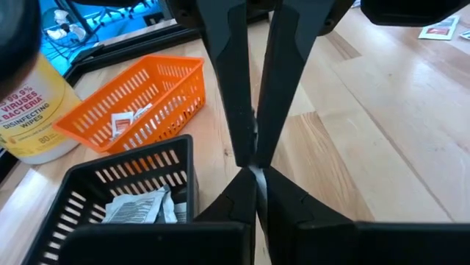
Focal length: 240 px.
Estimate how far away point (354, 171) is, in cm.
19.9
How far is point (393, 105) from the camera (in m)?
0.24
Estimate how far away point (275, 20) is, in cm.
8.5
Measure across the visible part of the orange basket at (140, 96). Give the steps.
True size ≈ 14.9 cm
Edge pixels: (89, 147), (203, 62)
Size in pixels = √((203 - 89)² + (147 - 62)²) = 142 px
